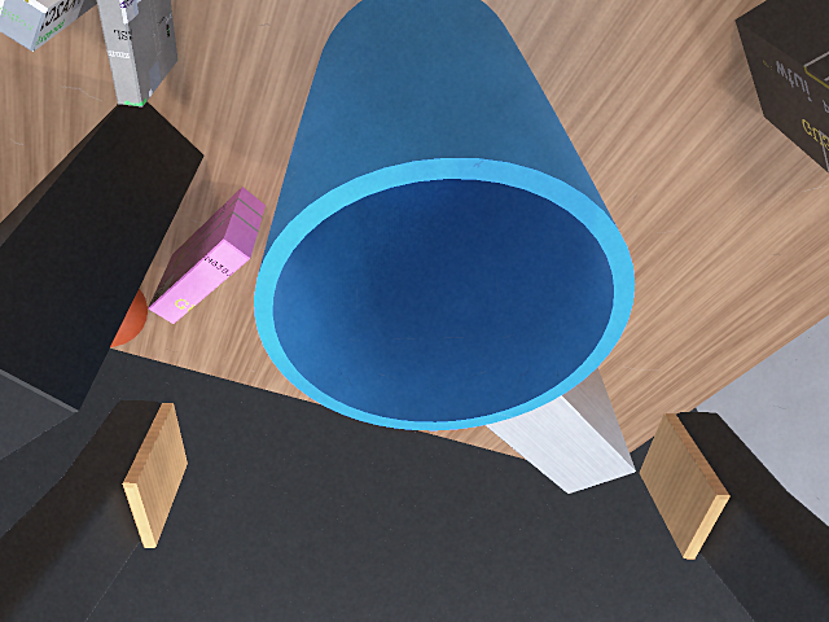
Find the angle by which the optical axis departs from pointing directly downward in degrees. 44
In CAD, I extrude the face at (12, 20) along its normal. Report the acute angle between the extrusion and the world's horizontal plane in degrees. 90
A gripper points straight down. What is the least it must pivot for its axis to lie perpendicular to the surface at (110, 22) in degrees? 1
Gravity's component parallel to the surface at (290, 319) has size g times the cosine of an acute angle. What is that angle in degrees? 0
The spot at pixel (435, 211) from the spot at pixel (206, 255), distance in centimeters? 11.1
